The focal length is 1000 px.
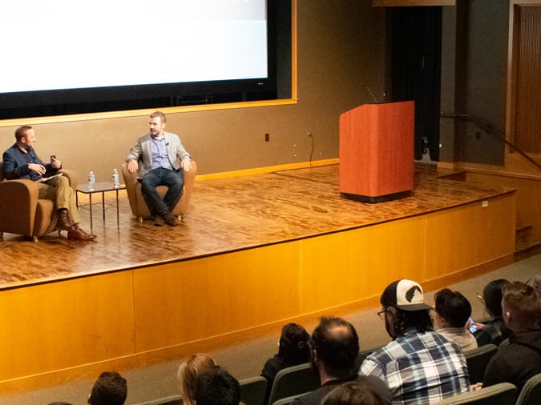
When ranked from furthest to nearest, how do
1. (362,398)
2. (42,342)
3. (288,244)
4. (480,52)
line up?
(480,52) → (288,244) → (42,342) → (362,398)

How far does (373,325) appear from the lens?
23.8 ft

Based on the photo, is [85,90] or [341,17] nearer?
[85,90]

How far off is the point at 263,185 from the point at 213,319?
335 cm

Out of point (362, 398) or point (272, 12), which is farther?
point (272, 12)

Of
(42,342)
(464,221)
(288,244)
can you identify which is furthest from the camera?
(464,221)

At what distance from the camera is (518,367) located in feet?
12.8

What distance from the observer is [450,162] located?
427 inches

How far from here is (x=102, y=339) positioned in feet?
20.9

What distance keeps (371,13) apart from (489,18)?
5.52 ft

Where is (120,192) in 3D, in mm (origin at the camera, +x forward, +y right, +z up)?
(9645, -1454, 97)

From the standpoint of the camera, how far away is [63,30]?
916 centimetres

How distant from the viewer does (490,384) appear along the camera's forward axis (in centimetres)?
401

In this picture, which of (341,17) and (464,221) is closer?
(464,221)

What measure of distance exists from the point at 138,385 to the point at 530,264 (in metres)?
4.37

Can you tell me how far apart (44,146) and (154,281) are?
3.23 meters

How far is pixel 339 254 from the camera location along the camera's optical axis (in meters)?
7.58

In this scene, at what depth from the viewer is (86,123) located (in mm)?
9558

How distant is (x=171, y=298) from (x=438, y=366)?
3248mm

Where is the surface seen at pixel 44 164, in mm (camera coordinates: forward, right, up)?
(7689, -1755, 296)

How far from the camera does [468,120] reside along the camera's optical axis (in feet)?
35.2

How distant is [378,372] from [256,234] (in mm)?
3854

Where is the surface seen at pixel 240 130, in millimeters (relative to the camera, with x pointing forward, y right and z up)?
(10733, -328, 768)
